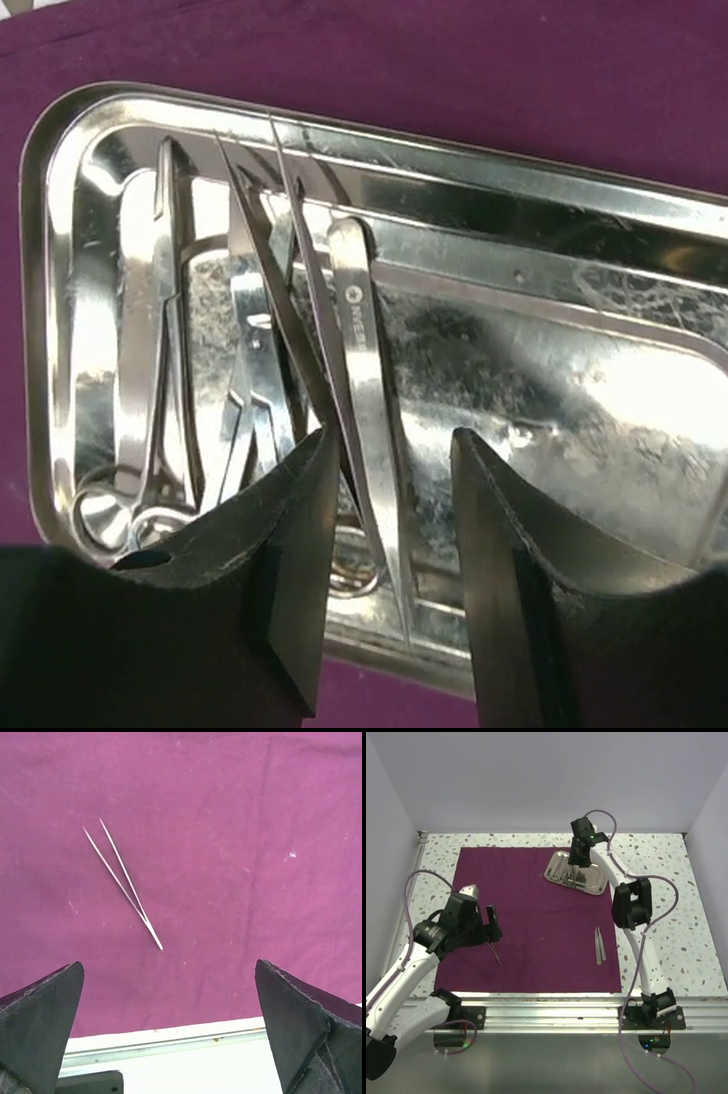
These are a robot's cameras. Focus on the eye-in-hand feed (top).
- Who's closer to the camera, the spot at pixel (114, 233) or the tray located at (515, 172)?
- The tray located at (515, 172)
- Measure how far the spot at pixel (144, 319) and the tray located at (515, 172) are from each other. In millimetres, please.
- 115 mm
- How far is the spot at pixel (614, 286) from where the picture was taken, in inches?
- 6.3 in
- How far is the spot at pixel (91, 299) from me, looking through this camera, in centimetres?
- 19.4 cm
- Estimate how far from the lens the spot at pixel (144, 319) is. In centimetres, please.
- 19.3 cm
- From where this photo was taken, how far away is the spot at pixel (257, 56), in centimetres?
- 16.4 cm
